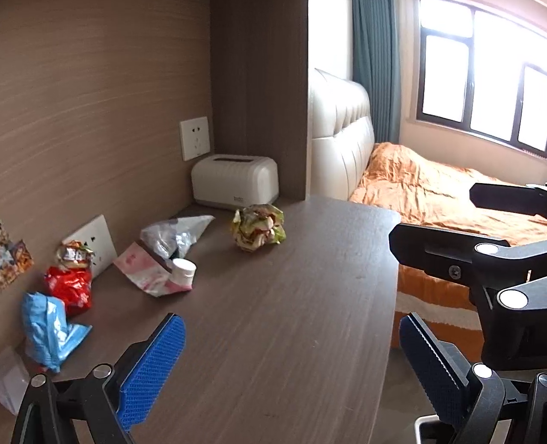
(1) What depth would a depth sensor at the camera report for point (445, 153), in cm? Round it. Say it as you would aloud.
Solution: Two hundred five centimetres
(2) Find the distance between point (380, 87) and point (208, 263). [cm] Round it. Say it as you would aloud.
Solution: Two hundred twenty-eight centimetres
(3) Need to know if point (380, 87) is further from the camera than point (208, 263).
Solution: Yes
